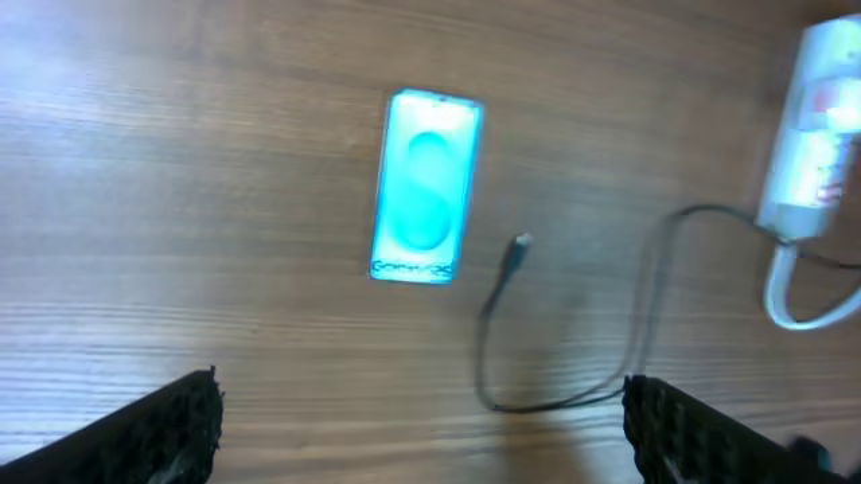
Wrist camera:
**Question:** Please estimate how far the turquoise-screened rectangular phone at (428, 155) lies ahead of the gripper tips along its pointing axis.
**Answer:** 26.2 cm

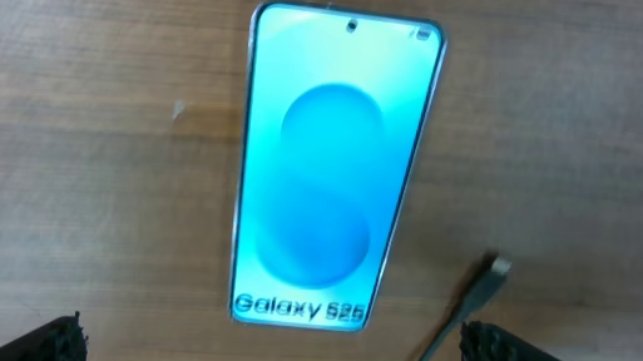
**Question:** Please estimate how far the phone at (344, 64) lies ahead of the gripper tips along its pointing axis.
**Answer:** 8.8 cm

